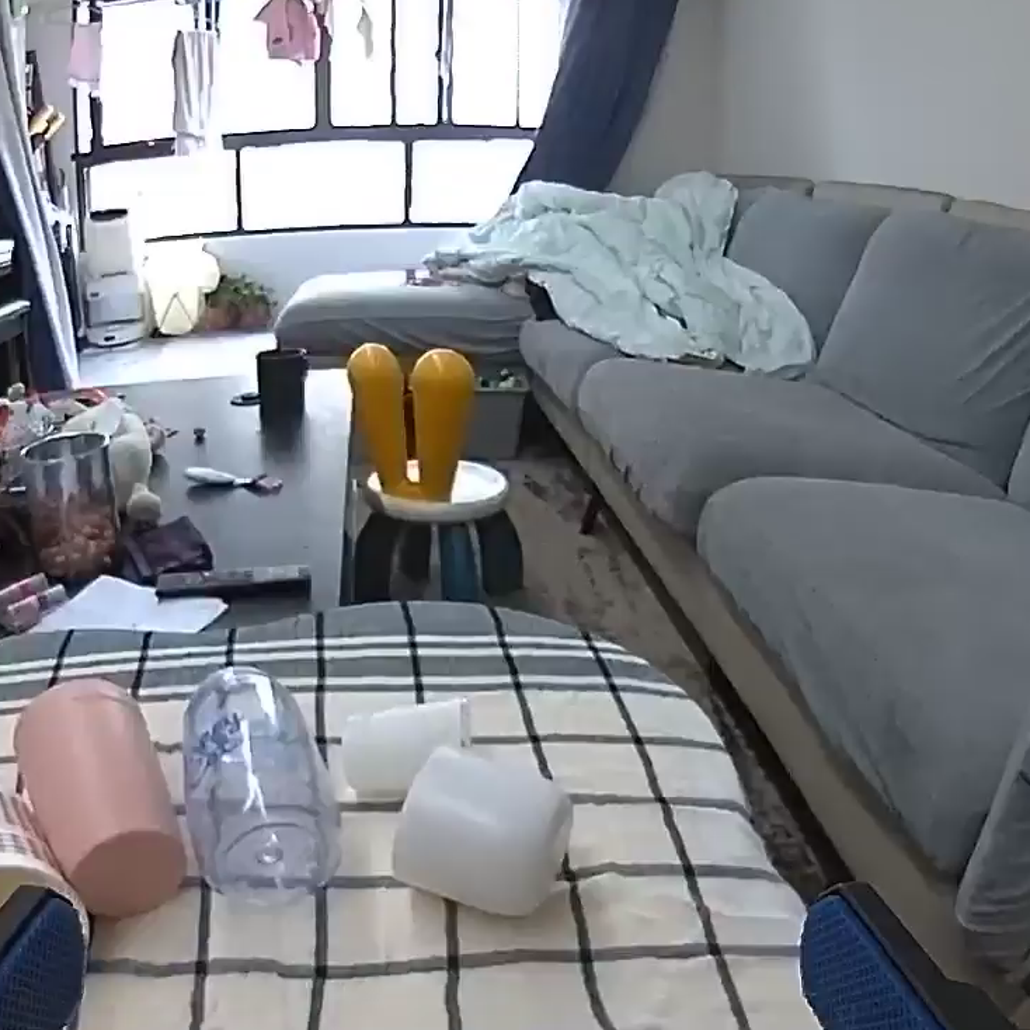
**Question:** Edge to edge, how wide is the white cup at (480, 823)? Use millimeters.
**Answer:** The physical width of the white cup at (480, 823) comes out to 71 mm.

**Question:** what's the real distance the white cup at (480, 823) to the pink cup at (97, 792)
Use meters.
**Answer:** The segment joining the white cup at (480, 823) and the pink cup at (97, 792) has a length of 0.172 m.

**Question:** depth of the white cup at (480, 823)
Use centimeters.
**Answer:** The white cup at (480, 823) lies at roughly 35.9 cm from the camera.

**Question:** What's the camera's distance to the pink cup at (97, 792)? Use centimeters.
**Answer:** The pink cup at (97, 792) sits 36.5 cm from the camera.

